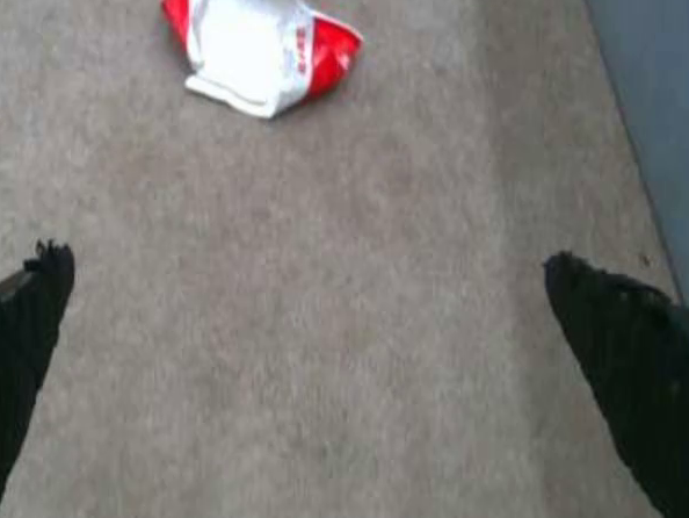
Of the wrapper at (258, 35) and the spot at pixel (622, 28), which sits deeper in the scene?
the spot at pixel (622, 28)
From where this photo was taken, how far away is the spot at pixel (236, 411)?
~0.295 metres
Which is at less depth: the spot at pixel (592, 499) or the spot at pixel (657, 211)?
the spot at pixel (592, 499)
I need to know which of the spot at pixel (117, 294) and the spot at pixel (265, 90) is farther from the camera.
the spot at pixel (265, 90)
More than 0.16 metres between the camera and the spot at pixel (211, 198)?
yep
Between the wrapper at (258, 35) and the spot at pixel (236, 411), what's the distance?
~0.219 metres
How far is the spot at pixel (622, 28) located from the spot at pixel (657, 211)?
~0.147 metres
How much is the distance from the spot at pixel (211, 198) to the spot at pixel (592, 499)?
~0.260 metres
